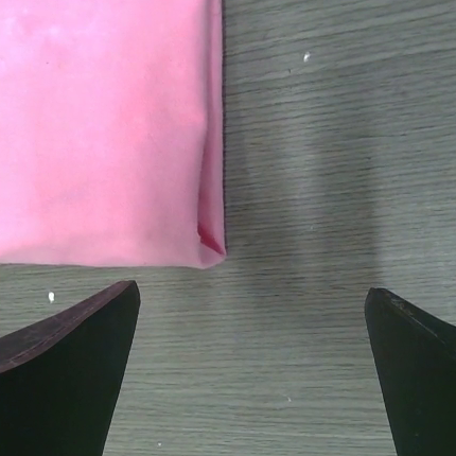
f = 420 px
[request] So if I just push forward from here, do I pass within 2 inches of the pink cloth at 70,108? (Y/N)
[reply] N
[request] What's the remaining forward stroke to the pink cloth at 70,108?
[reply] 3 inches
